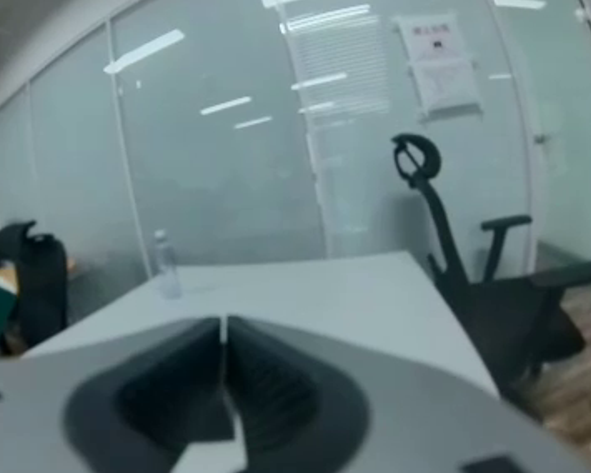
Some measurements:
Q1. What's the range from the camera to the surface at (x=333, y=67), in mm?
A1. 1017 mm

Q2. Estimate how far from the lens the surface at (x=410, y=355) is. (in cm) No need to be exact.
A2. 45 cm

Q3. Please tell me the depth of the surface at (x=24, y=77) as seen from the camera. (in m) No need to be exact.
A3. 1.09 m

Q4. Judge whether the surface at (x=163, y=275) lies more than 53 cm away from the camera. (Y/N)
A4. Y

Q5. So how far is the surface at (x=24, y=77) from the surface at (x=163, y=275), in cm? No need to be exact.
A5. 252 cm

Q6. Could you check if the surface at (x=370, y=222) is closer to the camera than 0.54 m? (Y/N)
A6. N

